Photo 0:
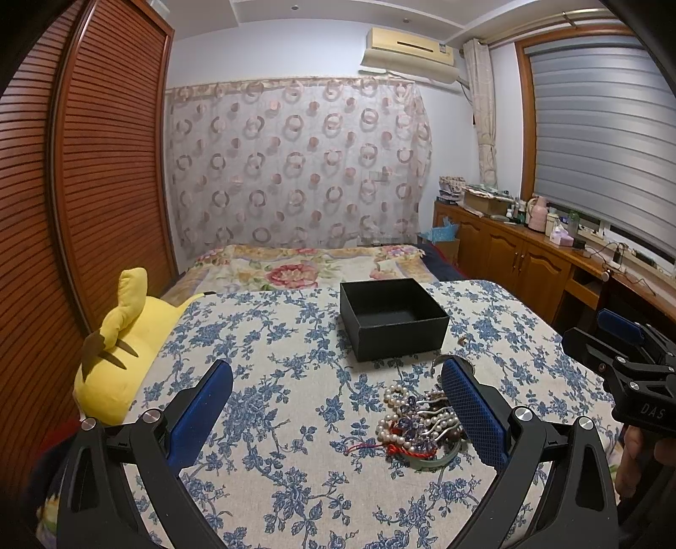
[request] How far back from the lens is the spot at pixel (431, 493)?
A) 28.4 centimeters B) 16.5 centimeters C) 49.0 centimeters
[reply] B) 16.5 centimeters
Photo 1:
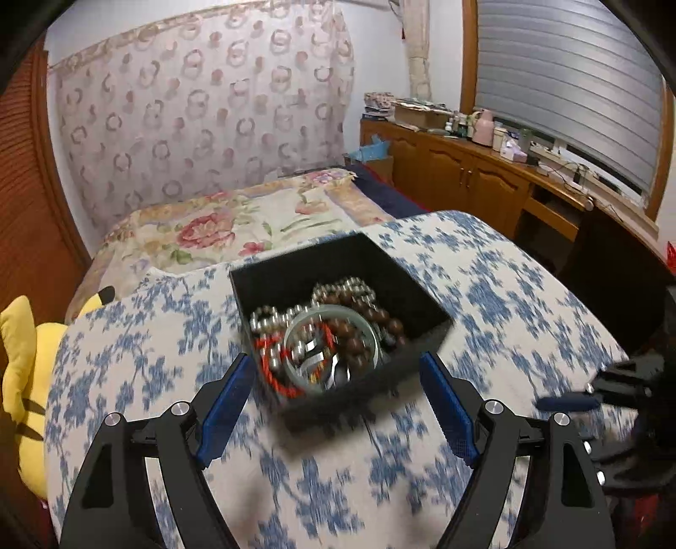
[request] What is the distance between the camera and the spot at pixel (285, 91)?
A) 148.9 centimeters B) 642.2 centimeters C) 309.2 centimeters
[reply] A) 148.9 centimeters
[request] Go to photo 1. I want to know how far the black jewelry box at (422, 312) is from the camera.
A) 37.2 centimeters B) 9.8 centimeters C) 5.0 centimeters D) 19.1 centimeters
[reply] D) 19.1 centimeters
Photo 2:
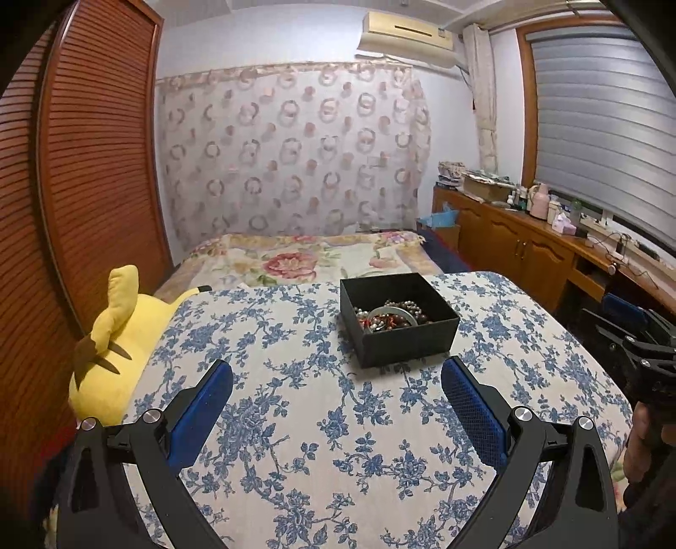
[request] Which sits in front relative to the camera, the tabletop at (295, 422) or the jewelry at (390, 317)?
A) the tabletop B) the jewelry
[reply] A) the tabletop
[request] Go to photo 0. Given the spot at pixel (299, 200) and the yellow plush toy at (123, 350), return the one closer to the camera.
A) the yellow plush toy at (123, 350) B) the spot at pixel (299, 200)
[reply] A) the yellow plush toy at (123, 350)
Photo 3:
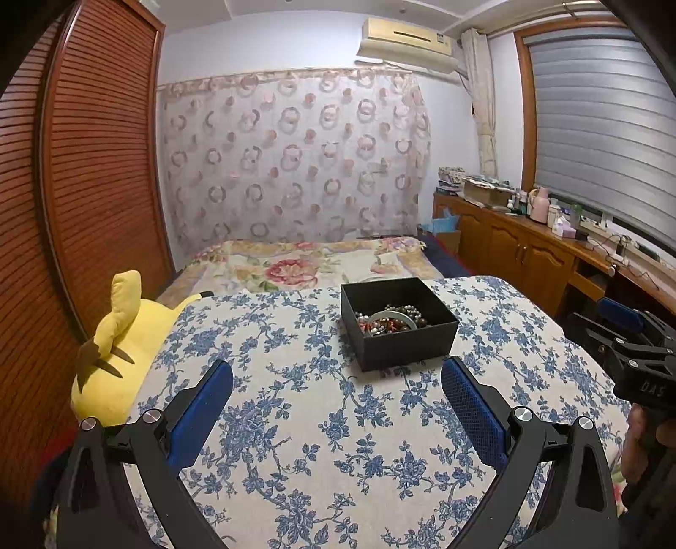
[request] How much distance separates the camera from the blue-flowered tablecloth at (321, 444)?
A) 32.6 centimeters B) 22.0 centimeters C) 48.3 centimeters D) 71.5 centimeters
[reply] B) 22.0 centimeters
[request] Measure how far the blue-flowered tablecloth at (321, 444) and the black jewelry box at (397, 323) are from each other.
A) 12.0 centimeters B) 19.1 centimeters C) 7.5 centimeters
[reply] B) 19.1 centimeters
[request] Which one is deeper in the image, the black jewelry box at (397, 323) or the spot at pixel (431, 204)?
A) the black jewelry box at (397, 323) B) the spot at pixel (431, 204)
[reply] B) the spot at pixel (431, 204)
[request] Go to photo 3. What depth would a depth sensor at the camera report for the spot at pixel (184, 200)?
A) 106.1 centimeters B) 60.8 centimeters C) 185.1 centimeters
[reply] C) 185.1 centimeters
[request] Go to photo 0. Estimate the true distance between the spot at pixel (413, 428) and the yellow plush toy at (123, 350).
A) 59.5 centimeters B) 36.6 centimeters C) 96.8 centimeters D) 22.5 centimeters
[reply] A) 59.5 centimeters
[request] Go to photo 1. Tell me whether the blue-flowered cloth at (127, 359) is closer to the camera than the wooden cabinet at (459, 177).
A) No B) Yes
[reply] B) Yes
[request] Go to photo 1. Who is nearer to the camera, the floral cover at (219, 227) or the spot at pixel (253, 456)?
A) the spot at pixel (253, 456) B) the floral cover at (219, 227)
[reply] A) the spot at pixel (253, 456)
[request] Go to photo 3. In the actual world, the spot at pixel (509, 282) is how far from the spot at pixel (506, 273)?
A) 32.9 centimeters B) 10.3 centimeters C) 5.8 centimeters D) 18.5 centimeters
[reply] C) 5.8 centimeters
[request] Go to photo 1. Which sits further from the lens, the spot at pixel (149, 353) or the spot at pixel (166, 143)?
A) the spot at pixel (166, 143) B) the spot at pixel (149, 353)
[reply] A) the spot at pixel (166, 143)
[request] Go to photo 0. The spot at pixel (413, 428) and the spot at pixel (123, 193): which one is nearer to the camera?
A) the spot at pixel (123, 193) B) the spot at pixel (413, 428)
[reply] B) the spot at pixel (413, 428)
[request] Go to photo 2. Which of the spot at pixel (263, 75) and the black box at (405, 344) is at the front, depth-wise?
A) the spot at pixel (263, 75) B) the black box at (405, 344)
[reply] B) the black box at (405, 344)
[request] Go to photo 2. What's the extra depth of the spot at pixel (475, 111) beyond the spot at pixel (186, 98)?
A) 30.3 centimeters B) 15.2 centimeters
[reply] A) 30.3 centimeters
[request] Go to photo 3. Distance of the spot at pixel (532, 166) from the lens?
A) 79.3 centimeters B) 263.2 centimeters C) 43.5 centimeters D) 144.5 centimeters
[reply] D) 144.5 centimeters
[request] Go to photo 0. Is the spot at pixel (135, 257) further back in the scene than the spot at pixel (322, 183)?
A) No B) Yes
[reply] A) No
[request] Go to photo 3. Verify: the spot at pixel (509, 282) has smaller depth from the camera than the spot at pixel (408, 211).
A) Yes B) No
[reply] A) Yes
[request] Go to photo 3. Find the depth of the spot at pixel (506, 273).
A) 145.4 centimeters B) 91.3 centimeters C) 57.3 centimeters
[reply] A) 145.4 centimeters
